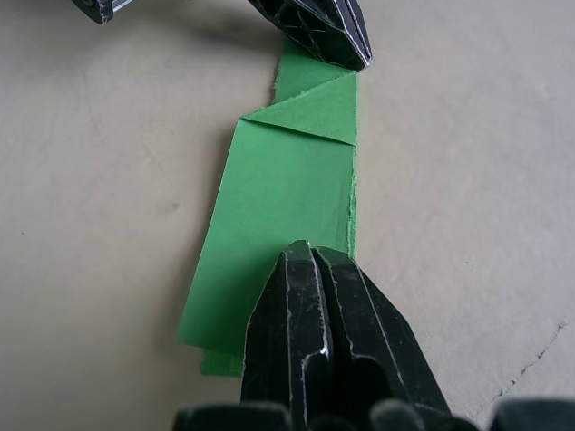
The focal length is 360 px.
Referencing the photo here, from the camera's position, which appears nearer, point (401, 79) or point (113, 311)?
point (113, 311)

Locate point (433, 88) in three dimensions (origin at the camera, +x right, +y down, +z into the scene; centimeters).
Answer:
(5.9, -5.2, 14.2)

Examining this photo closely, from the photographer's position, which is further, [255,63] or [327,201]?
[255,63]

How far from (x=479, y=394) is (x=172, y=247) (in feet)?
0.322

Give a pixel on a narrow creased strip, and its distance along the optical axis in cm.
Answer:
[288,188], 11.2 cm

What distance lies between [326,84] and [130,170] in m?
0.078

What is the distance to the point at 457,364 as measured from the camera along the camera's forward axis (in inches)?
3.92

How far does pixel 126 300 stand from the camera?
0.102 m

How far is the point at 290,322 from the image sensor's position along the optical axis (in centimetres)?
6.2

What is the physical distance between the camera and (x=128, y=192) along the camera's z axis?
119 mm

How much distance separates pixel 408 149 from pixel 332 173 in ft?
0.112

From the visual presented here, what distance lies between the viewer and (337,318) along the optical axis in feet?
0.211

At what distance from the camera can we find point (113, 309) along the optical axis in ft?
0.331

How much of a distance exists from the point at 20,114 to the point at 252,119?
0.287 feet

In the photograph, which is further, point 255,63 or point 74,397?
point 255,63

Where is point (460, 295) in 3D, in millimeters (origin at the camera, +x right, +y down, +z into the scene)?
(52, 24, 107)

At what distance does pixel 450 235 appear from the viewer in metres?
0.114

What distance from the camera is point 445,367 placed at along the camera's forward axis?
3.90 inches
